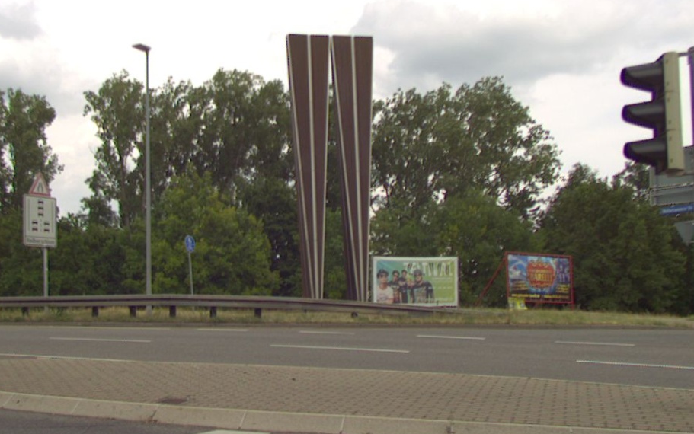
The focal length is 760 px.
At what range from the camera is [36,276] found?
6156cm

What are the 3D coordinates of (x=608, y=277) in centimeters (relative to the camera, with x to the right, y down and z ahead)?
(2294, 543, 7166)

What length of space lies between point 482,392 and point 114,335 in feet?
39.9

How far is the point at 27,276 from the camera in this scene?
6318cm

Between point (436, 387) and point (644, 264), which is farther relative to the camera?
point (644, 264)

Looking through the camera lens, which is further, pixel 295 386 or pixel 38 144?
pixel 38 144

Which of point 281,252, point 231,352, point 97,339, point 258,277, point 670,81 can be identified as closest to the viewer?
point 670,81

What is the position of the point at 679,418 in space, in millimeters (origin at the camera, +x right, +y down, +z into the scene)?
(2957, 1782, 7241)

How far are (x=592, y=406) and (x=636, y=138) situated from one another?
2.59 metres

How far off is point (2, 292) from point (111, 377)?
59297 millimetres

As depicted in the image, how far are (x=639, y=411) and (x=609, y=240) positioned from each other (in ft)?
233

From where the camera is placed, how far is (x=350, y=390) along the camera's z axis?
341 inches

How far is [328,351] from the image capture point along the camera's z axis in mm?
14723

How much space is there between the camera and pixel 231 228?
6366 cm

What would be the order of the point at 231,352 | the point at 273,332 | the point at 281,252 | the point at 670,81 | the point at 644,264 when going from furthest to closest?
1. the point at 281,252
2. the point at 644,264
3. the point at 273,332
4. the point at 231,352
5. the point at 670,81

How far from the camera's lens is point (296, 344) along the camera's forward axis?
15.8 metres

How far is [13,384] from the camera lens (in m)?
8.89

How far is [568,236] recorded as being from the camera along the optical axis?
74.0 m

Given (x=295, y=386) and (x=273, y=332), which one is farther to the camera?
(x=273, y=332)

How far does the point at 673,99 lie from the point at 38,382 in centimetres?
765

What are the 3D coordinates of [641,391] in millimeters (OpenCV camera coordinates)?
(3205, 1890, 8816)

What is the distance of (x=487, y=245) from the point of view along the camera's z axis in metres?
68.8

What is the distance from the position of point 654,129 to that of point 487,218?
6326 cm
